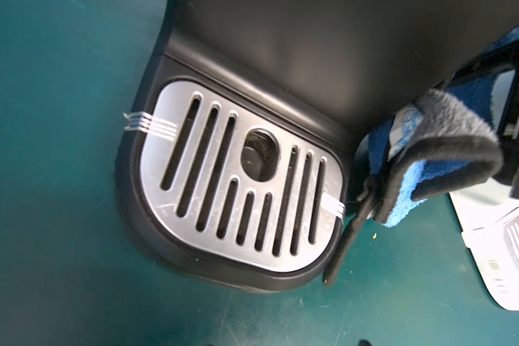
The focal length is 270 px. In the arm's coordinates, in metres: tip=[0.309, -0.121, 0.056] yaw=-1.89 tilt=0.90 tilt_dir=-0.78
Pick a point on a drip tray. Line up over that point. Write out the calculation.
Drip tray: pixel (238, 186)
Spot straight below the gripper: (243, 315)
Gap right in the picture ≈ -0.011 m
Gap up in the picture ≈ 0.055 m
Picture right, in the arm's axes = (cos(yaw), sin(yaw)) = (cos(-1.89), sin(-1.89)) = (-0.314, -0.949)
Picture up, in the arm's axes = (-sin(yaw), cos(yaw)) = (0.949, -0.314)
Move = gap right × picture right + gap up × picture up = -0.011 × (-0.314, -0.949) + 0.055 × (0.949, -0.314) = (0.056, -0.007) m
Goal = tip + move = (0.309, -0.121) + (0.056, -0.007) = (0.365, -0.128) m
Distance to move = √(0.056² + (-0.007)²) = 0.056 m
Lined up before the move (within 0.02 m)? 0.056 ≥ 0.02, so no
